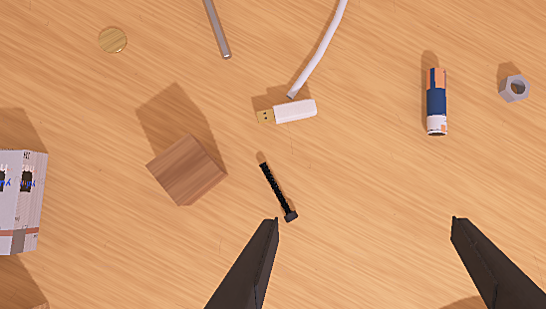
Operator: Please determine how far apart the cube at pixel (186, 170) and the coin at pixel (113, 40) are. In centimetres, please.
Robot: Around 11.8 centimetres, point to point.
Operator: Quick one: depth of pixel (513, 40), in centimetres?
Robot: It's 27.1 centimetres away.
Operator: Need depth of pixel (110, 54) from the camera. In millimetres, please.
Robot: Maybe 278 millimetres.
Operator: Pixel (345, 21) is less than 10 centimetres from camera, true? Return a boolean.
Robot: false
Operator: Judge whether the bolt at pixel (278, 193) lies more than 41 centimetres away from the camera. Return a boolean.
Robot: false
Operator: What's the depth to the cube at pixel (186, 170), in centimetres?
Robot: The depth is 23.4 centimetres.
